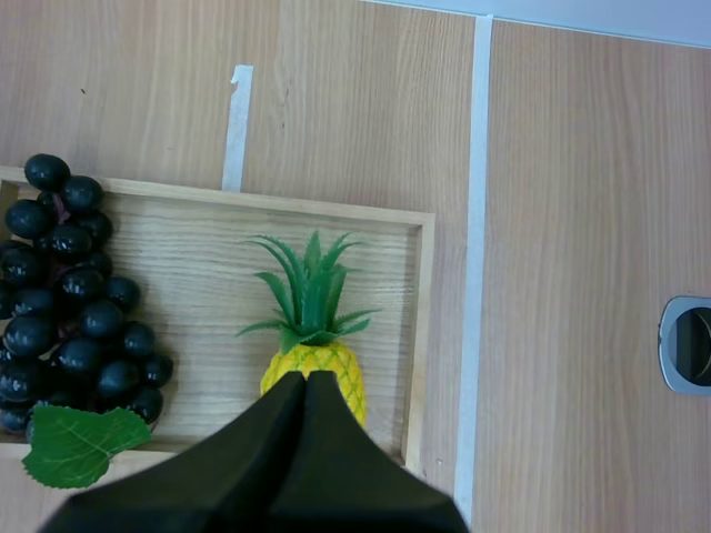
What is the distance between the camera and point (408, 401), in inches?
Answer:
Approximately 10.4 in.
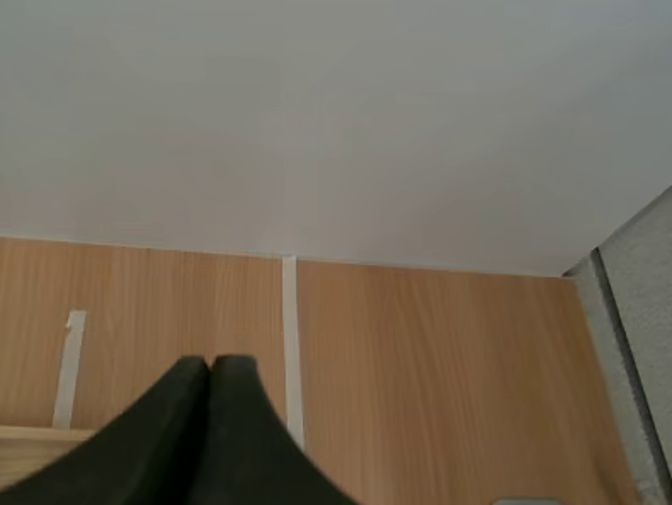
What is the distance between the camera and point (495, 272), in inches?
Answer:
Approximately 24.2 in.
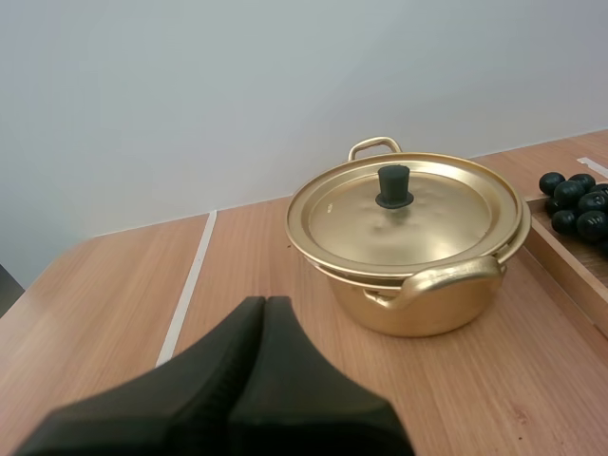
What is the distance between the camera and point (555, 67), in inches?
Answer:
Approximately 16.7 in.
